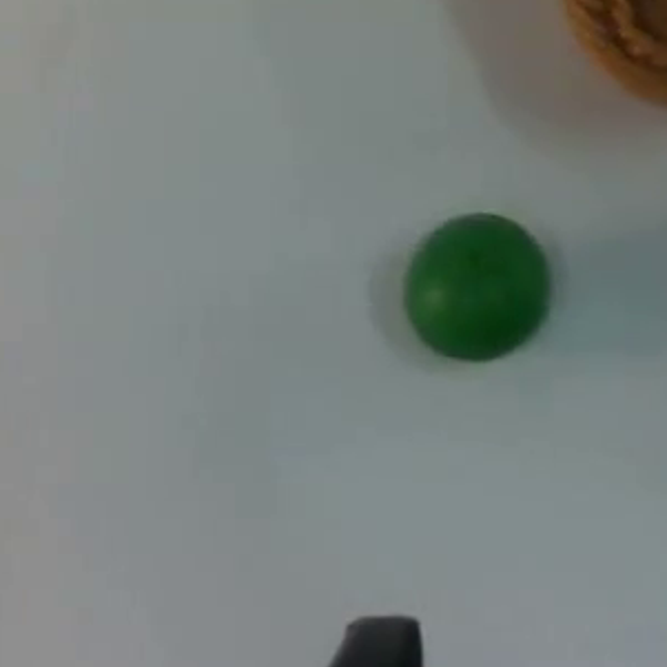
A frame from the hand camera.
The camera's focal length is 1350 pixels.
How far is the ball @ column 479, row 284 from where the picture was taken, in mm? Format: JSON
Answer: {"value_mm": 380}
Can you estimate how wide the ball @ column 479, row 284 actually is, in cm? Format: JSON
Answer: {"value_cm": 4.2}
